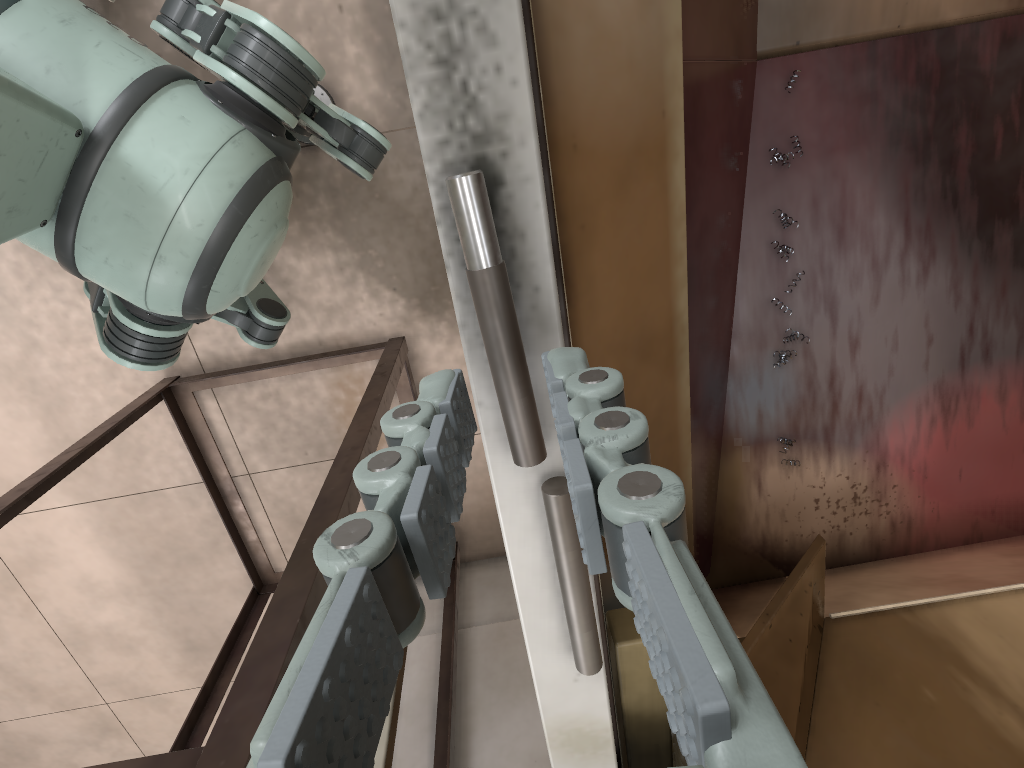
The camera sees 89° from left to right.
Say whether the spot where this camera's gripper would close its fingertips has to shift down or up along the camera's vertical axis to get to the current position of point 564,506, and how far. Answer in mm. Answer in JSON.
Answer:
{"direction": "down", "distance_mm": 40}

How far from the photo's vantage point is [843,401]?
1.668 ft

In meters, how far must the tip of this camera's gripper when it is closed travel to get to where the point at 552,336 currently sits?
0.061

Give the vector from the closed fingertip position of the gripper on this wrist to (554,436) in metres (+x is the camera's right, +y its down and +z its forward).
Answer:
(0.019, 0.012, 0.069)

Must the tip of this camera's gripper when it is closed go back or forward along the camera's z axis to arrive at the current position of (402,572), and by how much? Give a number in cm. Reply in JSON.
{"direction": "back", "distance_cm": 5.2}

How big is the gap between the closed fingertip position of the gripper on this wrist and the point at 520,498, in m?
0.090

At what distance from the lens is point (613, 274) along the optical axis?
30.6 centimetres

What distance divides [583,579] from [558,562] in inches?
0.57

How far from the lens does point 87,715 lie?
54.38 inches

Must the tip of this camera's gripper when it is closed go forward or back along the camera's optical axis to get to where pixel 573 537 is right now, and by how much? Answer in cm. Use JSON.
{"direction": "forward", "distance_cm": 7.4}

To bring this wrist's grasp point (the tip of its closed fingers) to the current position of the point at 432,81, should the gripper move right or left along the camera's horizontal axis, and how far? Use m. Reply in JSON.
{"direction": "left", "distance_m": 0.024}

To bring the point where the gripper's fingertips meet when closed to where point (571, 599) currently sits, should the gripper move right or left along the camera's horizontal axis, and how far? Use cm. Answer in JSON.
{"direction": "right", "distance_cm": 2.8}

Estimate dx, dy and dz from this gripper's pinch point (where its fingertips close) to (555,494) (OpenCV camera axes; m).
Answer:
(0.019, 0.035, 0.065)

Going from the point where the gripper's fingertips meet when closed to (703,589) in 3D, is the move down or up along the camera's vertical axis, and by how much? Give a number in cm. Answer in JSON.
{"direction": "down", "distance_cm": 2.0}

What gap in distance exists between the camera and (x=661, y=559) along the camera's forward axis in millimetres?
77

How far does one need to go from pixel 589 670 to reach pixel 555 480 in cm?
10.7

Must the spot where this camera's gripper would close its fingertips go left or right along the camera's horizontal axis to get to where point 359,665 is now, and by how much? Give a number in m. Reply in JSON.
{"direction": "left", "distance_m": 0.022}

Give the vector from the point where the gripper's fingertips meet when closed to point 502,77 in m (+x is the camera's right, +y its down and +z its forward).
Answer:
(-0.002, -0.107, 0.015)

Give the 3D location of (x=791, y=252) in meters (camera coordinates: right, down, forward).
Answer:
(0.252, -0.119, 0.472)
